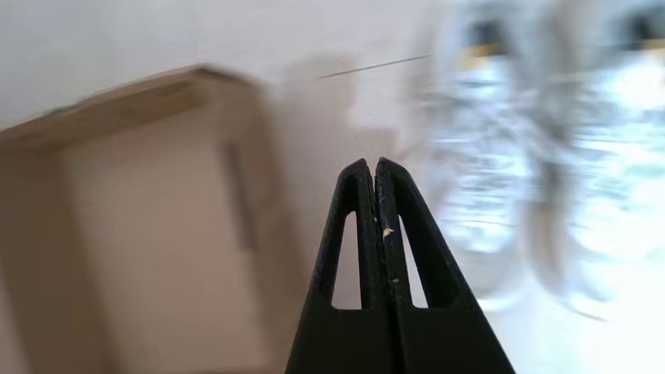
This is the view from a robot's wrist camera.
Query: What's the depth of the box located at (149, 235) in this frame? Reply in plain English.
Result: About 571 millimetres from the camera.
Query: Compare the depth of pixel (99, 224) and pixel (430, 178); which is closer to the camera? Reply in plain English.
Result: Pixel (430, 178) is in front.
Query: Tell me how far into the scene pixel (480, 193) sits, measured from the camera. Reply in plain English.
Result: 420 millimetres from the camera.
Query: Estimate depth: pixel (166, 264). Reply in plain English.
Result: Approximately 572 millimetres.
Query: Pixel (14, 161) — depth? Reply in plain English.
Result: Around 526 millimetres.
Query: Estimate the distance from the camera to pixel (479, 59). Reply in plain English.
Result: Roughly 409 millimetres.
Query: 1400 millimetres: is pixel (74, 331) farther than that from the camera?
Result: nope
